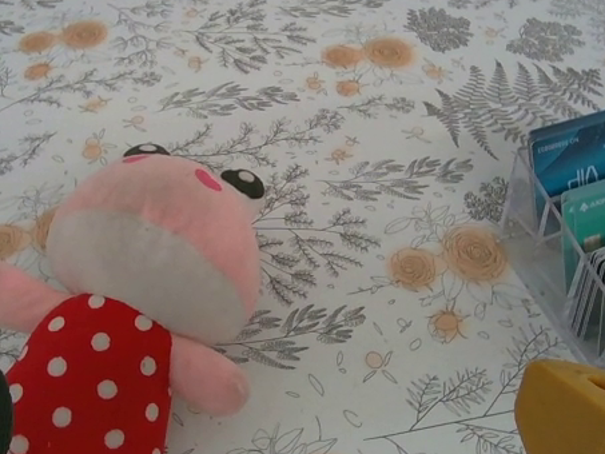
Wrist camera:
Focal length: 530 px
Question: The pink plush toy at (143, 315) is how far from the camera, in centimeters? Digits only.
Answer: 24

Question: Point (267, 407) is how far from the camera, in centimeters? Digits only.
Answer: 28

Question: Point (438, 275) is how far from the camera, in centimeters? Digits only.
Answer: 33

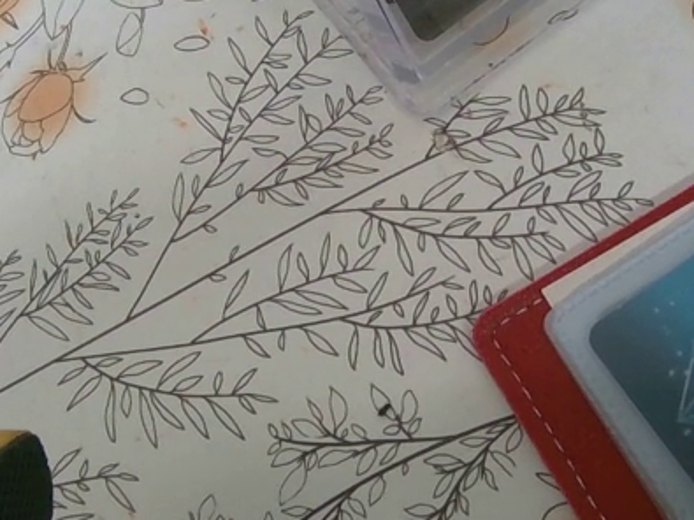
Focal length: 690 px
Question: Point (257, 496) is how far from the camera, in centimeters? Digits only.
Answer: 12

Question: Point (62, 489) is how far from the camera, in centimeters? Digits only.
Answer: 13

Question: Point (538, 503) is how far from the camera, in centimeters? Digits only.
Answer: 11

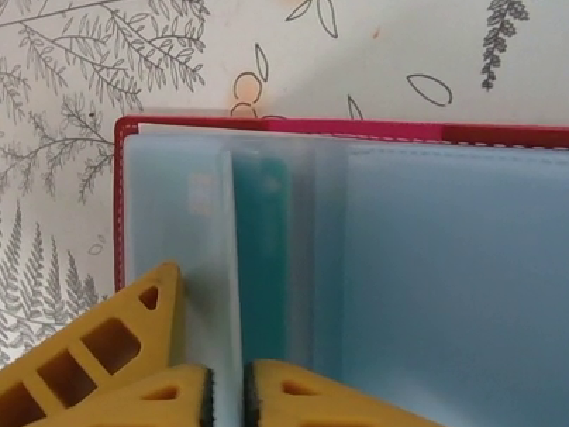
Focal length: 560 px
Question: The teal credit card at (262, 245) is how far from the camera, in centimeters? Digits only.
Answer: 13

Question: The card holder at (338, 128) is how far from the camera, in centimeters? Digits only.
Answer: 12

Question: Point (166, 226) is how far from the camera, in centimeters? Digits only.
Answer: 15

